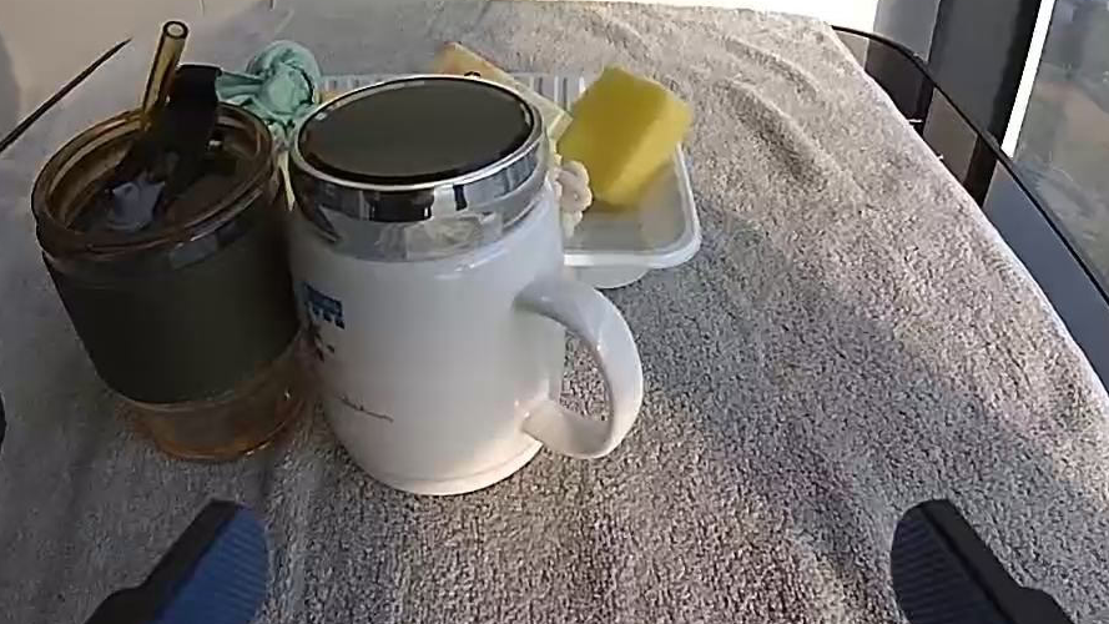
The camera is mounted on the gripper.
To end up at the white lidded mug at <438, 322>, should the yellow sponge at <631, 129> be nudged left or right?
Left.
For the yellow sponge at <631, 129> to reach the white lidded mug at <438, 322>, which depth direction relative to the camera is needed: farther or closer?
Closer.
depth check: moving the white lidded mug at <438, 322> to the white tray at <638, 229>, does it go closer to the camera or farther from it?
Farther.
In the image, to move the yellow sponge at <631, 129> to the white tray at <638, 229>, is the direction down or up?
Down.
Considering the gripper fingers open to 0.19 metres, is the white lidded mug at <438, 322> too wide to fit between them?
No.
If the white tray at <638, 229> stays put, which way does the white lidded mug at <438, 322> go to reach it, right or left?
Right.
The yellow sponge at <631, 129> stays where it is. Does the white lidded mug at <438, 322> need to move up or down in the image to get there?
Up.
